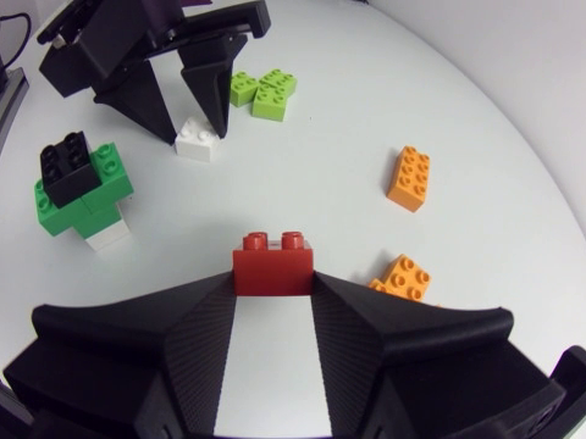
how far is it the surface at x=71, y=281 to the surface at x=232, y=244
About 124 mm apart.
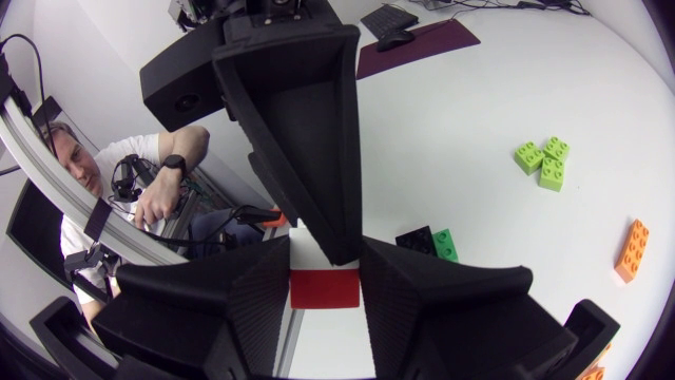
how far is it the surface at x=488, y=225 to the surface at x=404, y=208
About 111 mm apart.
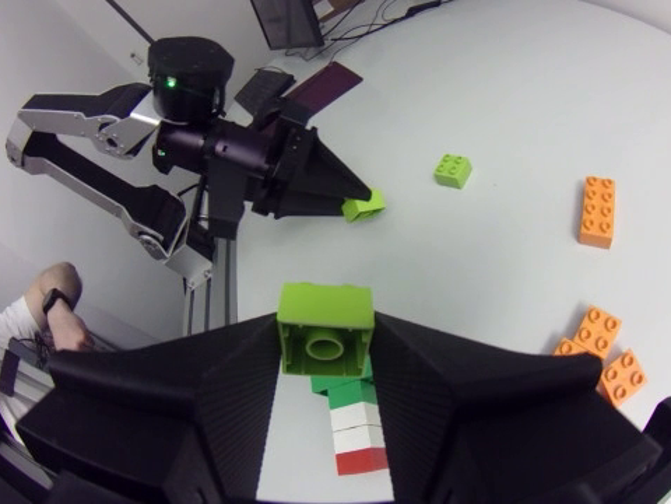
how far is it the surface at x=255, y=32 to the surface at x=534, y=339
About 2775 mm apart.
